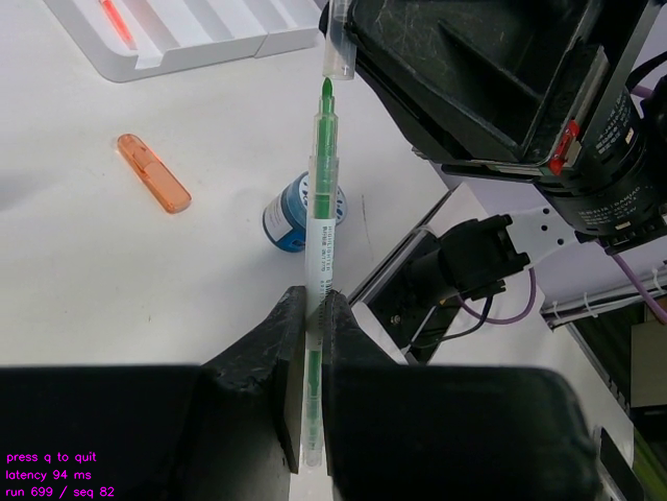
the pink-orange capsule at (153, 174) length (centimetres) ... 8.7
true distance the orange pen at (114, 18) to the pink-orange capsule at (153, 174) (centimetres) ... 18.8
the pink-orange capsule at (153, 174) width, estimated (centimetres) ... 2.6
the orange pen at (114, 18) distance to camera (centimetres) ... 42.2
